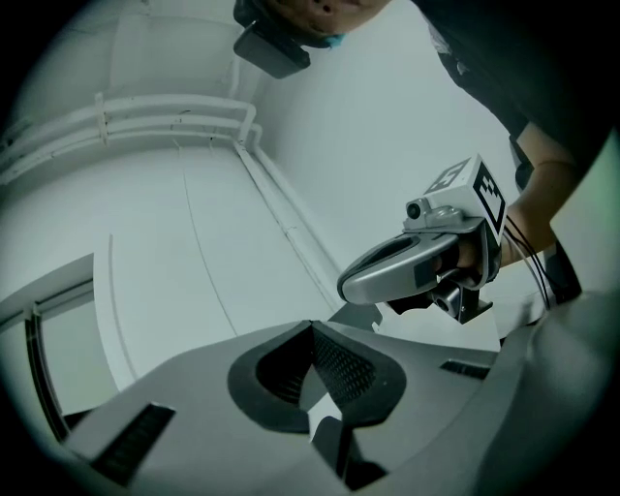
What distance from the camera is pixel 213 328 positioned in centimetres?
50.5

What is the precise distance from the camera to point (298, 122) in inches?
41.78

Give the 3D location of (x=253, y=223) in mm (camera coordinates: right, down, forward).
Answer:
(-350, -171, 883)

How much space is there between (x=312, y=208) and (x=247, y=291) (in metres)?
0.760

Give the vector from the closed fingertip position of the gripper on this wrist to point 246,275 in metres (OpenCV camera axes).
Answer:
(-0.321, 0.073, 0.590)

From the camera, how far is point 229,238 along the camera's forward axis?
750 millimetres

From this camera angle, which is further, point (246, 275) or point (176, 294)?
point (246, 275)

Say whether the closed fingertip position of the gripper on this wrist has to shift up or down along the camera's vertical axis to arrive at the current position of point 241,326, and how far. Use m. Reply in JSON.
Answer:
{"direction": "down", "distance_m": 0.281}

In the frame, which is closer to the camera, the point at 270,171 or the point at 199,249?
the point at 199,249

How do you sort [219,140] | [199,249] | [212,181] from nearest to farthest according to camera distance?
[199,249] < [212,181] < [219,140]

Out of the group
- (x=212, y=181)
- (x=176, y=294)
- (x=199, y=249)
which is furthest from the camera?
(x=212, y=181)

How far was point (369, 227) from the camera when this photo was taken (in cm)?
87.4

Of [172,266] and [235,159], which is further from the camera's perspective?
[235,159]

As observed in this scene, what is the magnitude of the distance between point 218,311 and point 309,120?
1.473m

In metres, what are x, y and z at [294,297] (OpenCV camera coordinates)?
(-0.076, 0.256, 0.768)

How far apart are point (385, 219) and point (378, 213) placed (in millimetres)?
54

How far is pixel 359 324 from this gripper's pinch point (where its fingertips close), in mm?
746

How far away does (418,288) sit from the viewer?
0.097 m

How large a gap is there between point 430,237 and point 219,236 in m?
0.856

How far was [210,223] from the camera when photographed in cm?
73.4

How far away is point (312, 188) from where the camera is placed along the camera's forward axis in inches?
42.91

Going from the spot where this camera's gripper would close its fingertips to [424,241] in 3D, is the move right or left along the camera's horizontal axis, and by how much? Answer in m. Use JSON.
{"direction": "right", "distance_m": 0.094}

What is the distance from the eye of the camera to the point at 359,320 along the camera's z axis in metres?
0.730

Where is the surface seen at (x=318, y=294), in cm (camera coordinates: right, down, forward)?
(5.4, 26.0, 85.2)

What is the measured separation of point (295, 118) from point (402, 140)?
973 mm

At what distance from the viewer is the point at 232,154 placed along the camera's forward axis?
1.150 m

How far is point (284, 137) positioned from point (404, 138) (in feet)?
3.478
